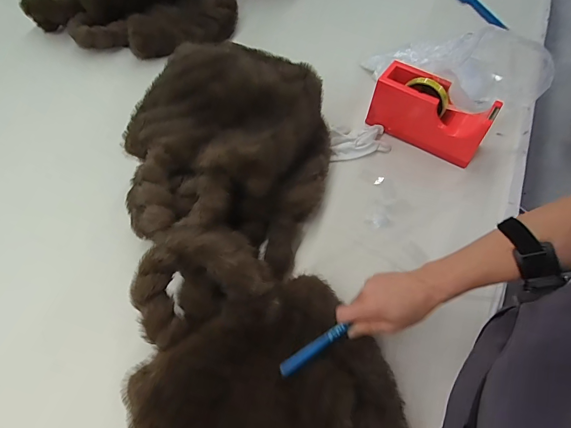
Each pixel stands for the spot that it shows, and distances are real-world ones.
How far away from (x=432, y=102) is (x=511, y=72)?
0.223 metres

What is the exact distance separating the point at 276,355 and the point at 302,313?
58mm

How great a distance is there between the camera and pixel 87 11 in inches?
30.69

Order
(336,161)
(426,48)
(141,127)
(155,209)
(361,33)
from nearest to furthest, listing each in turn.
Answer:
(155,209)
(141,127)
(336,161)
(426,48)
(361,33)

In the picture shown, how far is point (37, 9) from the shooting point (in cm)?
77.5

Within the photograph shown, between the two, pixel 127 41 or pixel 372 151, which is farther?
pixel 127 41

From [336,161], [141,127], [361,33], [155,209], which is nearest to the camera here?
[155,209]

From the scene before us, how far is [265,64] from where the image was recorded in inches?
21.94

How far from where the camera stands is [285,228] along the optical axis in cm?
53.9

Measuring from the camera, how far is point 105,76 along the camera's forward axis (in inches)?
31.33

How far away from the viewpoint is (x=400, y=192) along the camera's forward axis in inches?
23.80

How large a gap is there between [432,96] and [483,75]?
0.269 metres

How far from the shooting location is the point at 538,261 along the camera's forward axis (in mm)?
371

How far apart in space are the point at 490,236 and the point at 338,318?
201 millimetres

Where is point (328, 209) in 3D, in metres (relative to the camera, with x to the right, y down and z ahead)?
(0.071, -0.008, 0.586)

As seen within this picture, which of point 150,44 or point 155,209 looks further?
point 150,44

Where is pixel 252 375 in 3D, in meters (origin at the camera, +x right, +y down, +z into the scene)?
(-0.038, 0.185, 0.407)

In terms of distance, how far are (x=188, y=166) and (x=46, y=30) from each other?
618 millimetres

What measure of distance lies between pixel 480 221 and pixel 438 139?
156mm

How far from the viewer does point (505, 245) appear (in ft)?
1.266

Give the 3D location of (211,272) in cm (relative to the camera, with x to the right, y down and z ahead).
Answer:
(-9.3, 7.4, 44.4)

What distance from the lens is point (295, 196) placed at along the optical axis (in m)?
0.531

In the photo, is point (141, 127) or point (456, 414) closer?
point (456, 414)
